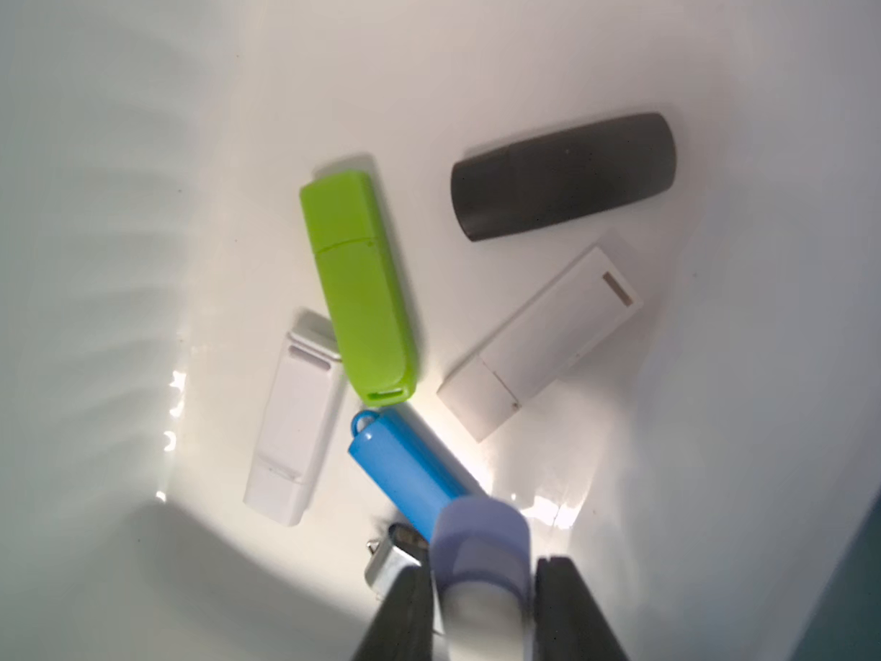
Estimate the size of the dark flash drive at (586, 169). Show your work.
Real size ≈ 5.2 cm
Opposite edges: (453, 205), (674, 146)
Size in pixels = √((674 - 453)² + (205 - 146)²) = 229 px
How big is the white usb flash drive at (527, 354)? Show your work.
Real size ≈ 5.7 cm
Opposite edges: (457, 417), (620, 273)
Size in pixels = √((620 - 457)² + (417 - 273)²) = 217 px
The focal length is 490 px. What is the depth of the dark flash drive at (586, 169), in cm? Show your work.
Depth = focal length × real size / size in pixels = 490 × 5.2 / 229 = 11.1 cm
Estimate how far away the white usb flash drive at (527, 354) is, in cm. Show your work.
Depth = focal length × real size / size in pixels = 490 × 5.7 / 217 = 12.9 cm
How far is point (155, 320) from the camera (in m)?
0.138
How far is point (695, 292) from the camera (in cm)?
12.3
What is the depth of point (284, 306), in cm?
13.7
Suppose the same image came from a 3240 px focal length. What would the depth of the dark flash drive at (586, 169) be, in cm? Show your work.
Depth = focal length × real size / size in pixels = 3240 × 5.2 / 229 = 73.6 cm
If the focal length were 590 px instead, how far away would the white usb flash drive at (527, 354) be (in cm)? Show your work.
Depth = focal length × real size / size in pixels = 590 × 5.7 / 217 = 15.5 cm
